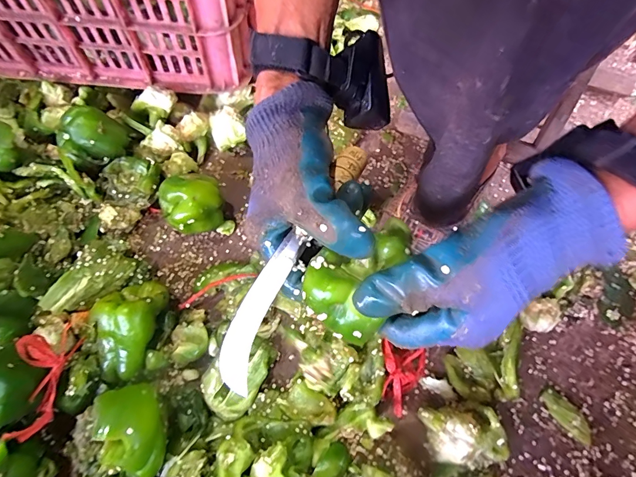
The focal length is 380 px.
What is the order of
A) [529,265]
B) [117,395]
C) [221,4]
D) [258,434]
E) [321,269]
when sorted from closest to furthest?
[529,265] → [321,269] → [117,395] → [258,434] → [221,4]

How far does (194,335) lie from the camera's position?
41.6 centimetres

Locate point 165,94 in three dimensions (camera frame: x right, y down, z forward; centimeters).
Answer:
(-20.0, -18.8, 50.0)

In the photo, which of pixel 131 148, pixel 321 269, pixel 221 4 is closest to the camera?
pixel 321 269

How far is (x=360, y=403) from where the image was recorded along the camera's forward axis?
38.4 cm

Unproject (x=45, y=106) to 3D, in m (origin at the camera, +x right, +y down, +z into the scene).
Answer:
(-0.366, -0.178, 0.510)

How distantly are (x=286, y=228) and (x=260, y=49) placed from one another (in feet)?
0.408

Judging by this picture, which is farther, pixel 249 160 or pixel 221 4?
pixel 249 160

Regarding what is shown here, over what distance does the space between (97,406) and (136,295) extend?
12.1 centimetres

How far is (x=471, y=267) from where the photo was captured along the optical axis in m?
0.203

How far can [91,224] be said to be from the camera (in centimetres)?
48.9

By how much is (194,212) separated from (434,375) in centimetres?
31.7

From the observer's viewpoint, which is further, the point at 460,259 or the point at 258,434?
the point at 258,434

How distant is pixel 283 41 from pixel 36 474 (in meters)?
0.439

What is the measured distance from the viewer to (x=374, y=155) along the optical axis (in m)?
0.541

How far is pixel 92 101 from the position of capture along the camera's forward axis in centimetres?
53.6

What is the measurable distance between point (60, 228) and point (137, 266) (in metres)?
0.105

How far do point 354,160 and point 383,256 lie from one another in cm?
8.7

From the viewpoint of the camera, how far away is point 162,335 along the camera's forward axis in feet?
1.349

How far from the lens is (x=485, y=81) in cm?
12.6

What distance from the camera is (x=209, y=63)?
0.503 metres

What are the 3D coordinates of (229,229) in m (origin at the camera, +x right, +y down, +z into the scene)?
(-0.113, -0.011, 0.485)
